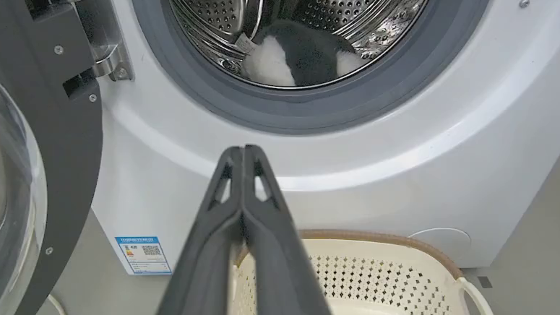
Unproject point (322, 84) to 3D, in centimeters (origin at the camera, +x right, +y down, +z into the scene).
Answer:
(5.5, -10.0, 48.3)

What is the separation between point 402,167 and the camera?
17.87 inches

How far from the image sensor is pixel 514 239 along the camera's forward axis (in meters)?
0.69

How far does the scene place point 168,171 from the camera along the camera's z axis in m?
0.44

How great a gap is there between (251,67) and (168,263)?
348 millimetres

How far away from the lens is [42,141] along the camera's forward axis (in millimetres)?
282

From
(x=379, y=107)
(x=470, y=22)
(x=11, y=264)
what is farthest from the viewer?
(x=379, y=107)

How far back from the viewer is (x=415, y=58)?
0.39 meters

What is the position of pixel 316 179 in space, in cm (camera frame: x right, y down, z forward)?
(4.4, 2.8, 47.4)

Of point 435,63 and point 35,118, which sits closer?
point 35,118

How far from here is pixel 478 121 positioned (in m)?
0.41

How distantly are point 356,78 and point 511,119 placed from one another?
173mm

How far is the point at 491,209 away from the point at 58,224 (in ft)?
1.74

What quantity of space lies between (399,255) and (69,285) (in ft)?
1.86

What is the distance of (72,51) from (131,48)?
7.4 centimetres

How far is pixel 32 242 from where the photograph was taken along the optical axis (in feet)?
0.78

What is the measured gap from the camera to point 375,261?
542mm

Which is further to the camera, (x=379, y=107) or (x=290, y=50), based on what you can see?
(x=290, y=50)

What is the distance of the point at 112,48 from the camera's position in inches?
13.25

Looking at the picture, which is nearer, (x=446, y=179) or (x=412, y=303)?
(x=446, y=179)

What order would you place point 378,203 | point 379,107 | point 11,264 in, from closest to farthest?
point 11,264
point 379,107
point 378,203

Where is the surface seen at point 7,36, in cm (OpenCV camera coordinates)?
(-20.1, -8.9, 23.1)
